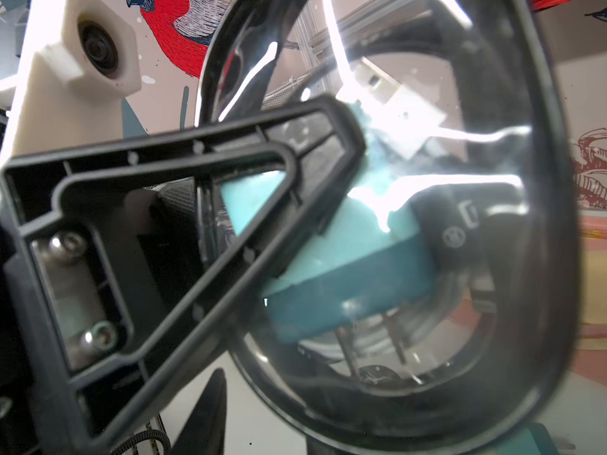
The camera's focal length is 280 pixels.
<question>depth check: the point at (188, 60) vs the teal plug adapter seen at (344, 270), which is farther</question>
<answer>The point at (188, 60)</answer>
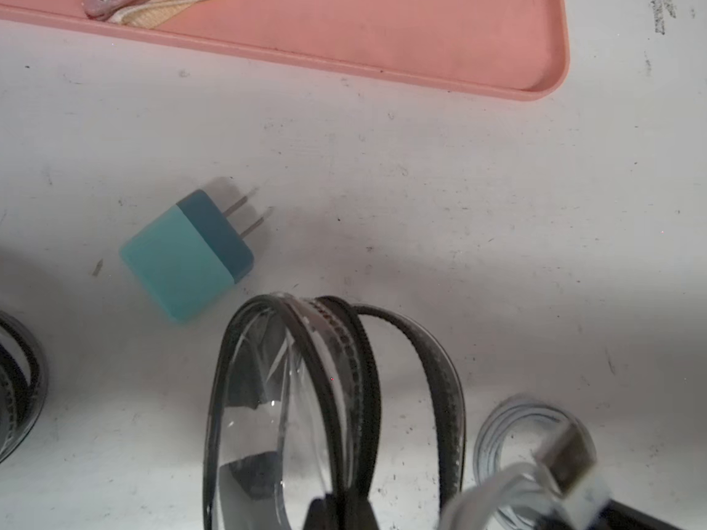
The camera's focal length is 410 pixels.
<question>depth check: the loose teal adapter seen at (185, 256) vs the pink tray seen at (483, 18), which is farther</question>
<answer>The pink tray</answer>
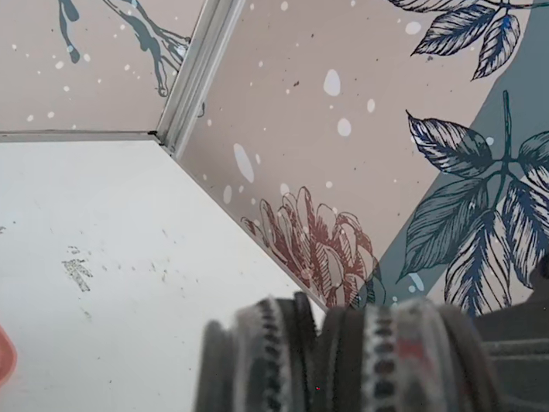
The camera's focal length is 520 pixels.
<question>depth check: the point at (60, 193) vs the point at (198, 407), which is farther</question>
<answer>The point at (60, 193)</answer>
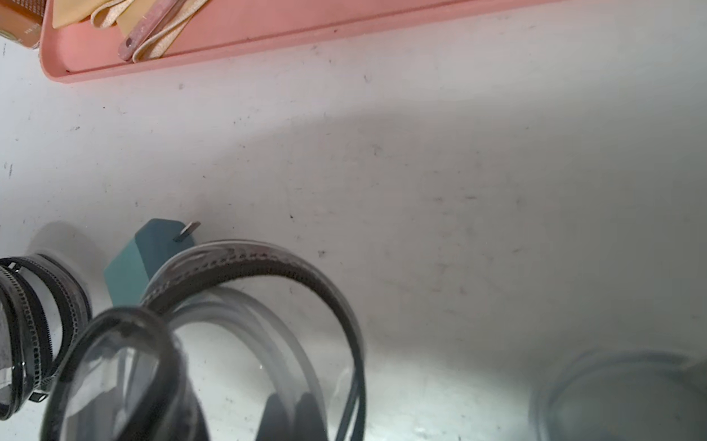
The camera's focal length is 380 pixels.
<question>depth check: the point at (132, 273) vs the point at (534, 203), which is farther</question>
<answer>The point at (132, 273)</answer>
